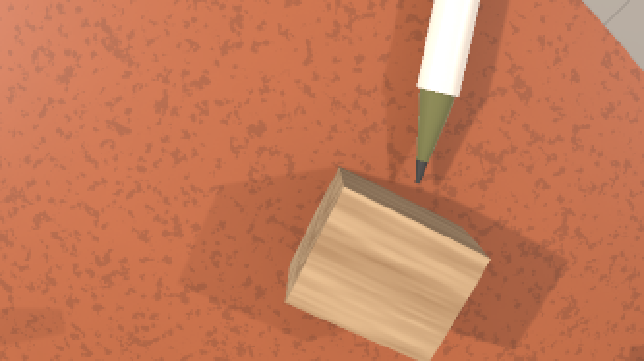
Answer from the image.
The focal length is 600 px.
How far apart are the block at (383, 267) and the marker at (453, 14) in real space, point to point (mm)? Format: JSON
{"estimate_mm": 79}

How far does the camera sit from the marker at (453, 14) (mm)? Format: JSON
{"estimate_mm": 177}

how far point (600, 143) from point (327, 217)
In mm, please. Format: JSON
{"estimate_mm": 104}

Along the viewing direction, how far away is the block at (383, 267) (mm)? Format: JSON
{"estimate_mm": 169}

Could you estimate how far point (358, 45) is from the camera (mm)? Format: JSON
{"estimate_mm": 192}

Give me the direct distance from point (205, 348) to point (273, 232). In mm, please. Format: JSON
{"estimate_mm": 51}

Distance from camera: which is greater, point (600, 143) or point (327, 217)? Format: JSON
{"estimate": "point (600, 143)"}

